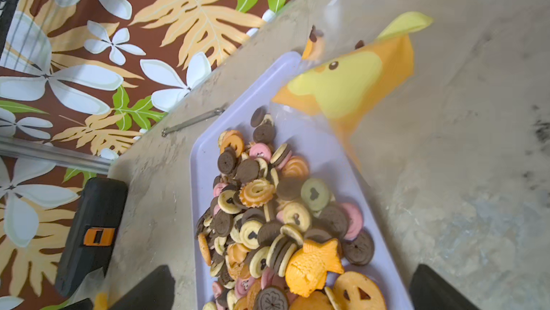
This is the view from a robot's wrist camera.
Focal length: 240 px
how far do I still have to push forward to be even with the tray at <312, 142>
Answer in a sentence.
Ignoring sideways offset, the tray at <312, 142> is ahead of the fingertips along the tool axis by 0.200 m.
Should the TCP slide left or right to align with the tray at <312, 142>? Answer in a sentence.
Compared with the jaws, the tray at <312, 142> is off to the right.
